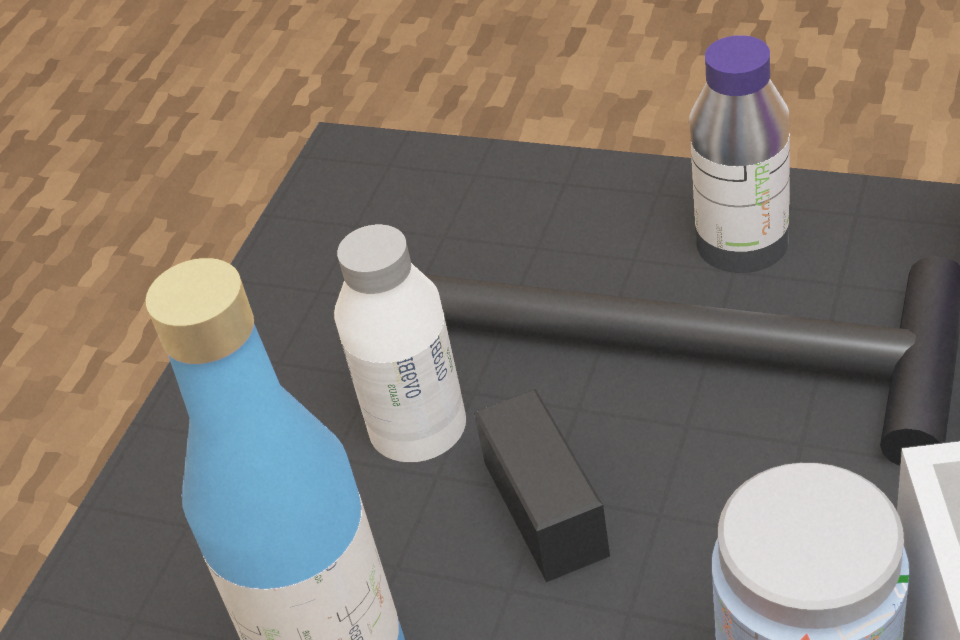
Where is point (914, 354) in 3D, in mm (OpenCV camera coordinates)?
(196, 16, 682)

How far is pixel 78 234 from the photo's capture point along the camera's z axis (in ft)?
7.20

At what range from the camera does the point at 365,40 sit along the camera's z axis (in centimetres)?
244.5

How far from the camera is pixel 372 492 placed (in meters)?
0.70

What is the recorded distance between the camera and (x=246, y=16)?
2.55 metres

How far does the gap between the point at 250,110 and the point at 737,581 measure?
194.8 centimetres

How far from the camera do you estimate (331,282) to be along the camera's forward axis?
0.81 metres

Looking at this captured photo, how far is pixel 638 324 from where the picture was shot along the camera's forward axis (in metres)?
0.72

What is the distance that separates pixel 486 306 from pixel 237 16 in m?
1.92

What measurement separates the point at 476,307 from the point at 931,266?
8.62 inches

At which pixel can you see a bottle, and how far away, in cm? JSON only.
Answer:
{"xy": [740, 159], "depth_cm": 72.0}

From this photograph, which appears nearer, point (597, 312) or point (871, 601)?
point (871, 601)

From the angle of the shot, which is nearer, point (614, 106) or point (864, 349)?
point (864, 349)

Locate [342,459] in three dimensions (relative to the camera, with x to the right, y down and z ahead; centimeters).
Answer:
(-4.8, 4.9, 53.1)

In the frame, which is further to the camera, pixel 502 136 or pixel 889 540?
pixel 502 136

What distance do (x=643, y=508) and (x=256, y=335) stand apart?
252mm

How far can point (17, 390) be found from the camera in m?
1.98

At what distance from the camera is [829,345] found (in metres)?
0.70
